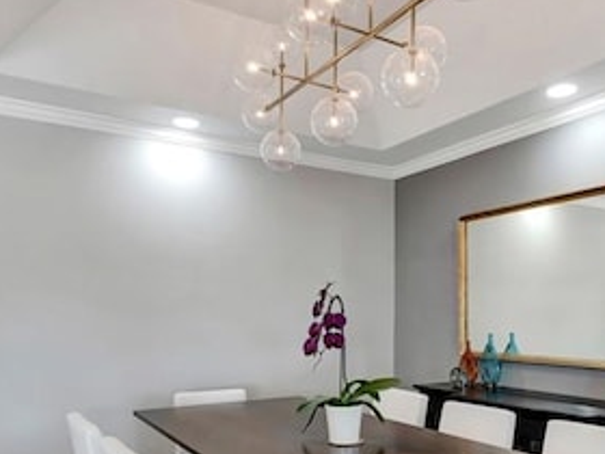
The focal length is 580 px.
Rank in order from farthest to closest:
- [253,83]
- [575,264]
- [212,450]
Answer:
1. [575,264]
2. [253,83]
3. [212,450]

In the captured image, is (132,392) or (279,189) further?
(279,189)

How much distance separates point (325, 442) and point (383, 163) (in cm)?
309

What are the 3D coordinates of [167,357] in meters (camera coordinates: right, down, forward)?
(-0.93, 0.94, 4.09)

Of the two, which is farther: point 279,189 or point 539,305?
point 279,189

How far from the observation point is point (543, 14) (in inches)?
118

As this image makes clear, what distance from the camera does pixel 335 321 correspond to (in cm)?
225

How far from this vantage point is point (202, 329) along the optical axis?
424 centimetres

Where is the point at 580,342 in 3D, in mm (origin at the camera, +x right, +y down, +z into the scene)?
(1713, 713, 3347)

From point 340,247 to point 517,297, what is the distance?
1576mm

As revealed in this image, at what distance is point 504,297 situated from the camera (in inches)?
155

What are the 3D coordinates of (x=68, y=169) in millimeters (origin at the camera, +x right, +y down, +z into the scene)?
(-1480, -330, 3997)

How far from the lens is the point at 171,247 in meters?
4.22

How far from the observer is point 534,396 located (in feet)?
11.2

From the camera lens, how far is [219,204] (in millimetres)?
4424

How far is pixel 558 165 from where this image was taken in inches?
145

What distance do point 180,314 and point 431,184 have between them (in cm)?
225

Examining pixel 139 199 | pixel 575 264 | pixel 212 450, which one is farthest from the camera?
pixel 139 199

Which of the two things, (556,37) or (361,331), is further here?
(361,331)

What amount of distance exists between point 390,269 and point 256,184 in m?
1.42

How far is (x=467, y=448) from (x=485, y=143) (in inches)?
103

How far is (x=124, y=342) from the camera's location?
398 cm

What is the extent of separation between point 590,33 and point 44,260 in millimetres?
3386
